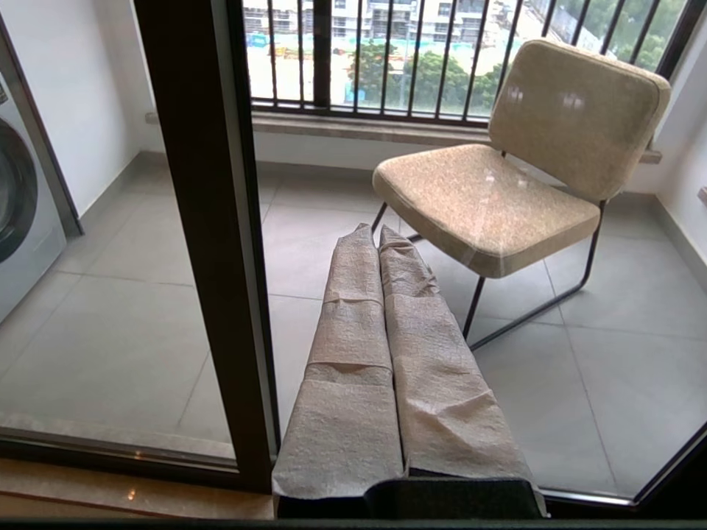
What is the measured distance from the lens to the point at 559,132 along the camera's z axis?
150.6cm

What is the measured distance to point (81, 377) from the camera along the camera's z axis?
1342 mm

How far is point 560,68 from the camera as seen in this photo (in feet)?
4.821

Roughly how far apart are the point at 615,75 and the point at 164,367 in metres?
1.509

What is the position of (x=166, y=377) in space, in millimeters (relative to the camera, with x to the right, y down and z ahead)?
(-537, 326, 1344)

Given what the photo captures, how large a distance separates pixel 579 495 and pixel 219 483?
0.844 metres

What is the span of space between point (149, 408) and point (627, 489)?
124.2cm

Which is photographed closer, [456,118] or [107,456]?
[107,456]

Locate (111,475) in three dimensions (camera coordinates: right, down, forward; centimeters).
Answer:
(-59.8, 52.0, 113.9)

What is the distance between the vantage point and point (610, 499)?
1.085m

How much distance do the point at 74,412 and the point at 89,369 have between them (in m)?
0.129

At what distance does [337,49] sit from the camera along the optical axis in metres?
1.915

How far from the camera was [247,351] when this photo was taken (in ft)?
2.575

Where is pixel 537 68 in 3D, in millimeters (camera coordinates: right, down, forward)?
(574, -613, 1524)

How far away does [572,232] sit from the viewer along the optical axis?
1362mm

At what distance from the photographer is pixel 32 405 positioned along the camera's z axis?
1286mm

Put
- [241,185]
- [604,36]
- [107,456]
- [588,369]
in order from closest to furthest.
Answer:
[241,185] < [107,456] < [588,369] < [604,36]

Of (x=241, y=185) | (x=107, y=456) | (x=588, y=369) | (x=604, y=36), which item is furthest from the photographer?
(x=604, y=36)

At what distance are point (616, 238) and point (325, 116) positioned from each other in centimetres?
126.6

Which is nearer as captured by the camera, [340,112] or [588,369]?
[588,369]

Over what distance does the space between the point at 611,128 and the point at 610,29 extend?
68.6cm

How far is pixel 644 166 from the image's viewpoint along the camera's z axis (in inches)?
78.11

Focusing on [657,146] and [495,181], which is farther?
[657,146]
